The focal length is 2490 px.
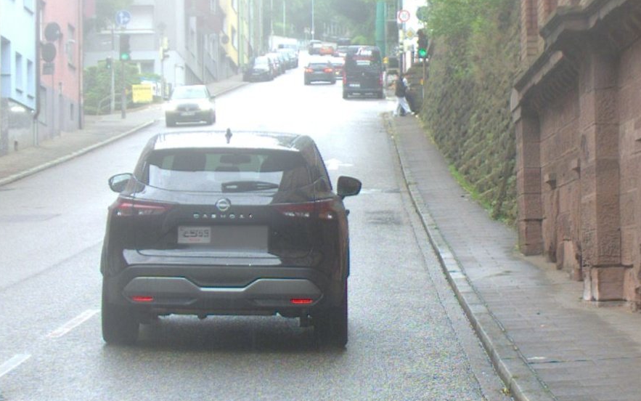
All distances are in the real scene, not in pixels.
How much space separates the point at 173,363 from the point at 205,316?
1.51ft

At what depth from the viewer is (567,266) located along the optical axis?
89.2 ft

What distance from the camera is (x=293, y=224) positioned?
1740 centimetres

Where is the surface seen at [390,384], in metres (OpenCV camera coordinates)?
(0.46, 1.20, 16.45)

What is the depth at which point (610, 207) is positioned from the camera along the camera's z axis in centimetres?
2166

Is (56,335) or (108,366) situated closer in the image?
(108,366)

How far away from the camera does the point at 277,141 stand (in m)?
17.9

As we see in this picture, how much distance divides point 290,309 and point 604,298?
5.45 metres

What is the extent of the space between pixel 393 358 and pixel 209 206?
1705mm

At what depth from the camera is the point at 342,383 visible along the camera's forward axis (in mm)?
15989

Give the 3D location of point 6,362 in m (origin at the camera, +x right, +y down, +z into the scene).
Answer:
(-2.15, 1.10, 16.98)

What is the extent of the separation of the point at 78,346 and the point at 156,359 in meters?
0.84

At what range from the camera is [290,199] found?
57.1ft

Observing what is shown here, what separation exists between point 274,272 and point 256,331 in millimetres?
440

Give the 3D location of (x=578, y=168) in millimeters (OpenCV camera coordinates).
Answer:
(2772, -336, 26901)

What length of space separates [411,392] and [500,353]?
325cm

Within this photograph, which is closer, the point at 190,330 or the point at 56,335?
the point at 190,330

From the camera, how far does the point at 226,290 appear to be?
17333 mm

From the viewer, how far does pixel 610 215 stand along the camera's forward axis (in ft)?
71.1

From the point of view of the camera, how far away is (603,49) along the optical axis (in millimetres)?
21287
